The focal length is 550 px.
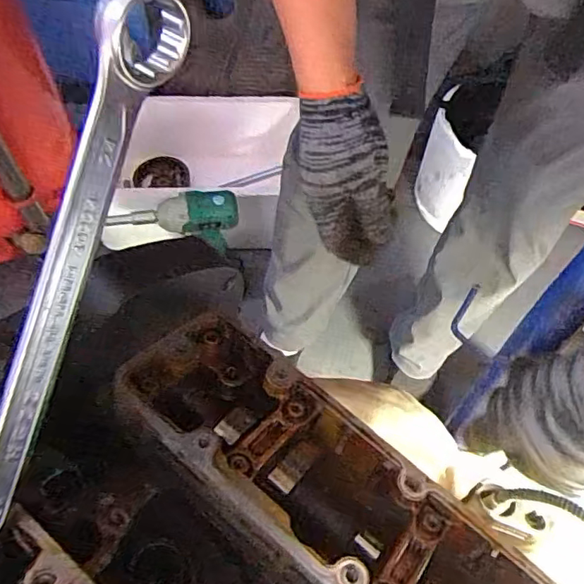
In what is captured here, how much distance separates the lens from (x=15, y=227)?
0.981 meters

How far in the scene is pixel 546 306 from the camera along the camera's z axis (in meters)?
0.336

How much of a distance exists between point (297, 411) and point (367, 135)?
9.10 inches

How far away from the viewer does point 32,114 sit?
91.9 centimetres

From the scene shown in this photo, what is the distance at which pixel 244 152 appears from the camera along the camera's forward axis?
1306 millimetres

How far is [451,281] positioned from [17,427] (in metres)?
0.627

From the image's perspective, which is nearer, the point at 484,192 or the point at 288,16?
the point at 288,16

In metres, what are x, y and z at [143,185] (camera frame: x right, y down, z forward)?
(-0.318, -0.229, 1.214)

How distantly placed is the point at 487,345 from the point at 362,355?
0.231 metres

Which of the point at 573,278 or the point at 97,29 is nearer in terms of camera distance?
the point at 573,278

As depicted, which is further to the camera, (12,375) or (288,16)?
(288,16)

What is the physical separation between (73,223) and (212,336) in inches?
5.33

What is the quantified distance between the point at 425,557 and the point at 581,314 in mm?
168

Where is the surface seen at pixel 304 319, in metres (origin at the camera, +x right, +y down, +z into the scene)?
(0.022, 0.046, 0.912)

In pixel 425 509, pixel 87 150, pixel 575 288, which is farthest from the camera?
pixel 575 288

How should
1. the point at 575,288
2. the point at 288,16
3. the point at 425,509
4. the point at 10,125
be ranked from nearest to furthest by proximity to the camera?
the point at 425,509 → the point at 575,288 → the point at 288,16 → the point at 10,125

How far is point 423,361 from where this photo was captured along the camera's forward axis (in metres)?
0.898

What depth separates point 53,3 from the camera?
88.1 centimetres

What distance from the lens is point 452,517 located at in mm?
285

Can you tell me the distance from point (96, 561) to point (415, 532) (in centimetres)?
15.4

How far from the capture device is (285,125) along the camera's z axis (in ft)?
4.168

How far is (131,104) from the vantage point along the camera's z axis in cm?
21.2

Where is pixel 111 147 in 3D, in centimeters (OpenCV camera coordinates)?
(-6.6, -5.4, 21.0)
